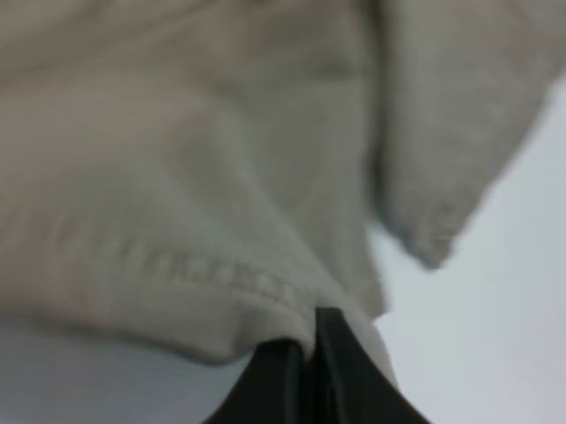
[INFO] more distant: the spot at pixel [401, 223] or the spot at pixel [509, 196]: the spot at pixel [509, 196]
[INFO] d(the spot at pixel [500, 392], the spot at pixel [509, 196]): 5.3 in
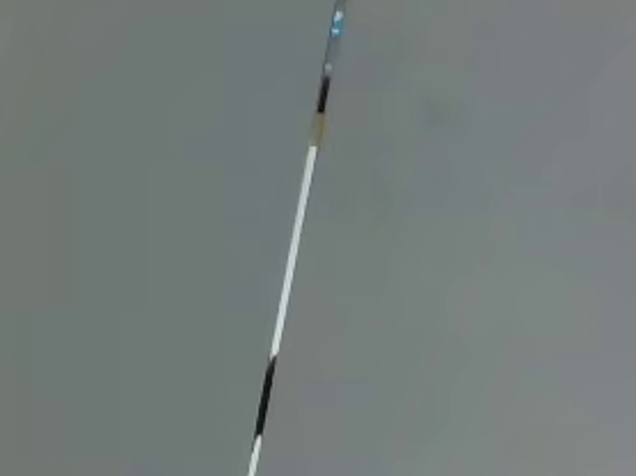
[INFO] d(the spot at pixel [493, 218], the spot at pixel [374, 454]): 4.7 in
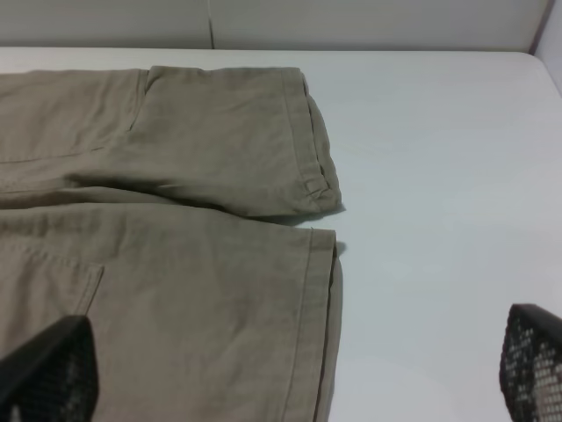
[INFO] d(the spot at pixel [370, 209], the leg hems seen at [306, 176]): 2.8 in
